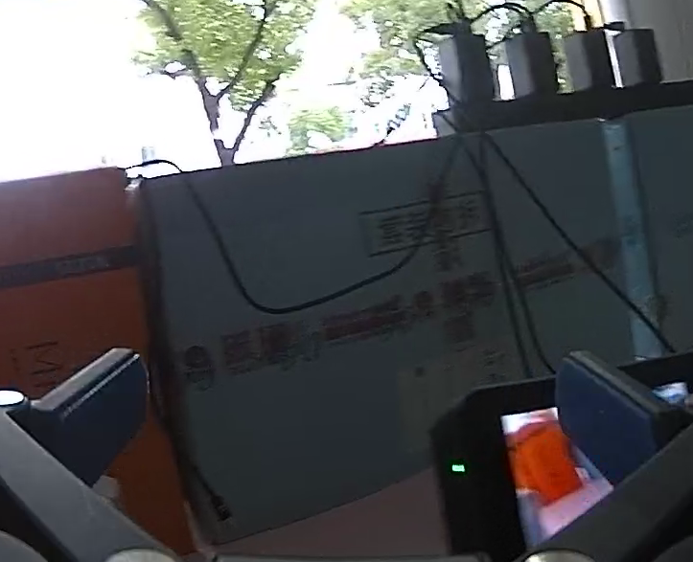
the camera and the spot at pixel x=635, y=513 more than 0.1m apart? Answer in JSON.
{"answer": false}
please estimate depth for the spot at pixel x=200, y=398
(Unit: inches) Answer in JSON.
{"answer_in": 19.9}
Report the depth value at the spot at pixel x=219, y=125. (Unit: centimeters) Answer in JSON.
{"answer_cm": 370.2}
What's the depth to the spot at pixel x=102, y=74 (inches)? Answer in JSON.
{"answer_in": 133.9}
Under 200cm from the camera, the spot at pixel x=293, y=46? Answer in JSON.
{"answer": false}
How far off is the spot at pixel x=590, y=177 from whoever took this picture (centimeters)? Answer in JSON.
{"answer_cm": 69.2}
